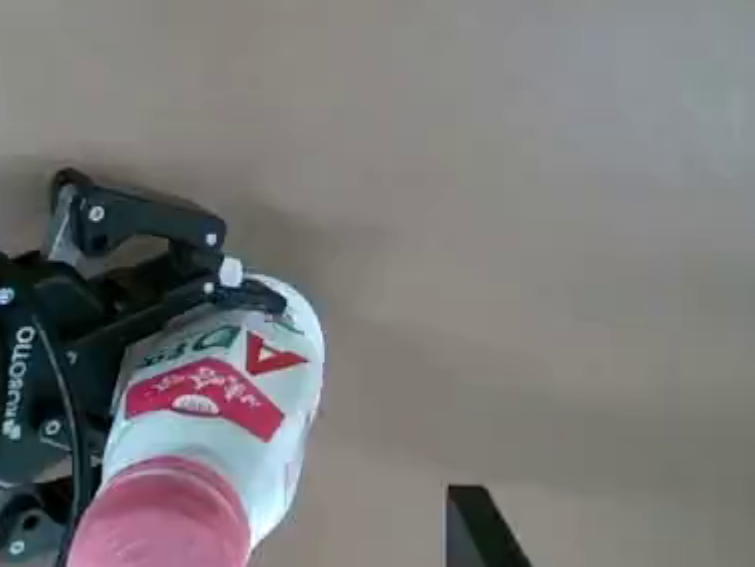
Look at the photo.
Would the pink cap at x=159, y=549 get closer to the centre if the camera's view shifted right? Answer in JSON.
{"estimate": "no"}
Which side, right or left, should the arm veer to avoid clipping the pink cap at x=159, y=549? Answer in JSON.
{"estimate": "right"}
